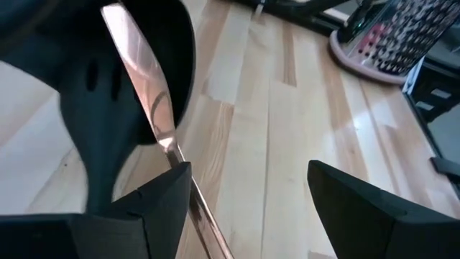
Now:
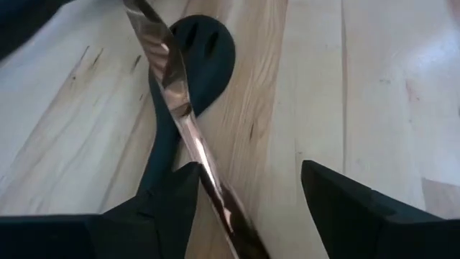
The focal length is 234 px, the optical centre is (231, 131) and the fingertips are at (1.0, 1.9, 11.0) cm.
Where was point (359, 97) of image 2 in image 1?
[274, 191]
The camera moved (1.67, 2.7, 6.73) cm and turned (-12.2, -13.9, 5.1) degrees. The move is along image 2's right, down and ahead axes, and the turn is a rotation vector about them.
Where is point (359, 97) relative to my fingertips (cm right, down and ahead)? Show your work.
In image 1: (274, 191)
Lens distortion: small
Corrected for the turn = (274, 191) rotated by (12.2, 13.9, -5.1) degrees = (338, 136)
Parallax in y = 136 - 97 = 39 px
Pixels from centre = 136 - 131 = 5 px
Depth = (focal length × move down - pixels from centre × move ahead) / parallax = (234 × 2.7 - 5 × 6.73) / 39 = (631.8 - 33.65) / 39 = 598.15 / 39 = 15.3 cm
Right of the camera = (x - centre x) × depth / focal length = (359 - 231) × 15.3 / 234 = 8.4 cm
Down from the camera = (y - centre y) × depth / focal length = (97 - 131) × 15.3 / 234 = -2.2 cm
Offset = (right, down, depth) - fingertips = (8.4, -2.2, 15.3) - (1.0, 1.9, 11.0) = (7.4, -4.1, 4.3) cm
Would closing now pinch that exact spot? no
